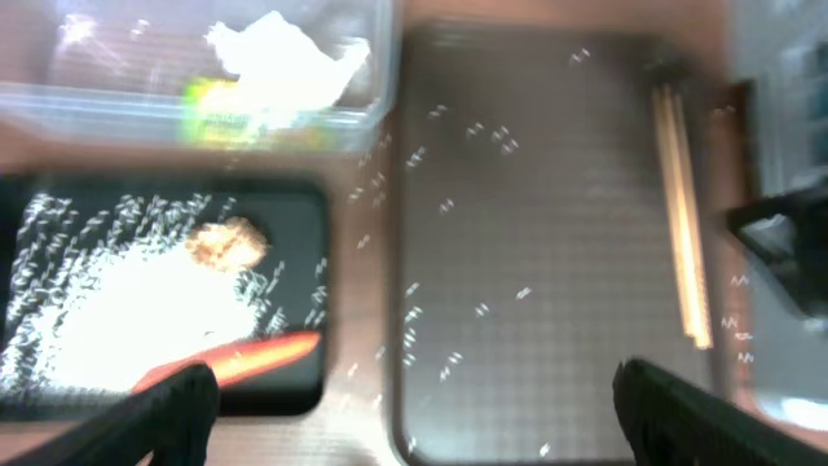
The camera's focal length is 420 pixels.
the black tray at pixel (x=282, y=205) horizontal side vs hand = Left.
